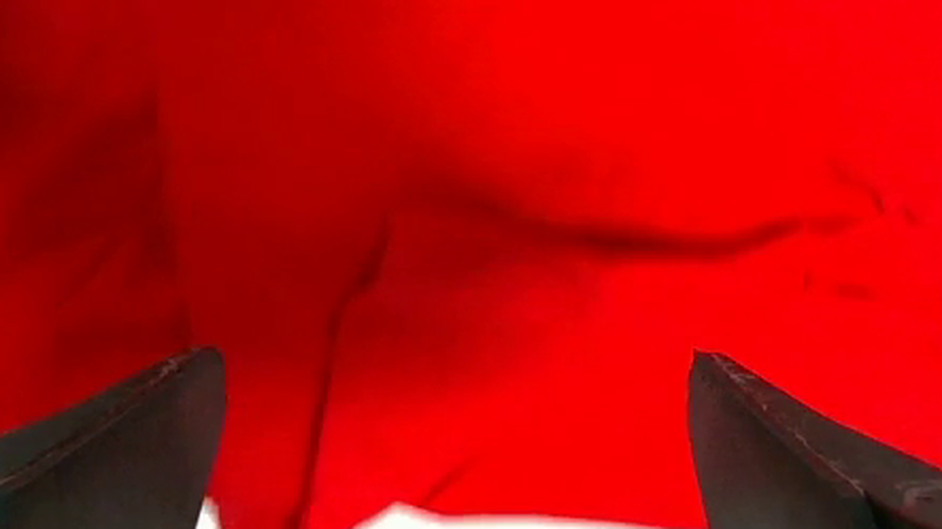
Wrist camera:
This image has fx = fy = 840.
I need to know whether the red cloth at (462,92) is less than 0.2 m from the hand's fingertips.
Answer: yep
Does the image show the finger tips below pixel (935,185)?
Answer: yep
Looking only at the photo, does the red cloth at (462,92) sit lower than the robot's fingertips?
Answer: nope
